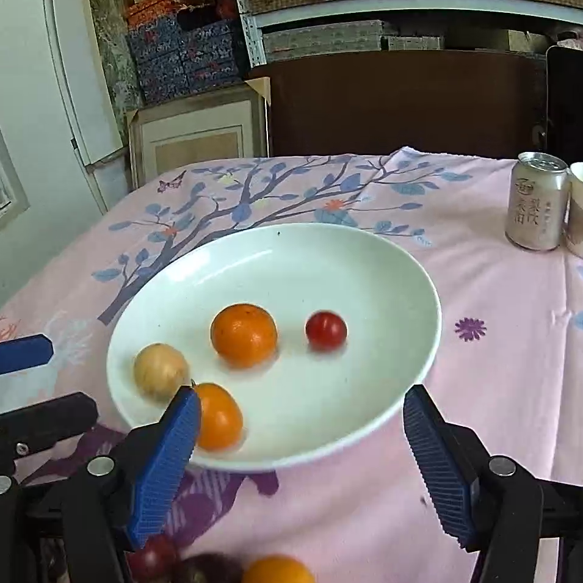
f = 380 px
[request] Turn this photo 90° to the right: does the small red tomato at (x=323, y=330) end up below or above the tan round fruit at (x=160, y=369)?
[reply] Below.
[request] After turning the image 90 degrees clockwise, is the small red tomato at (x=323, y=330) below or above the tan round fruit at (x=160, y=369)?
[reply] Below.
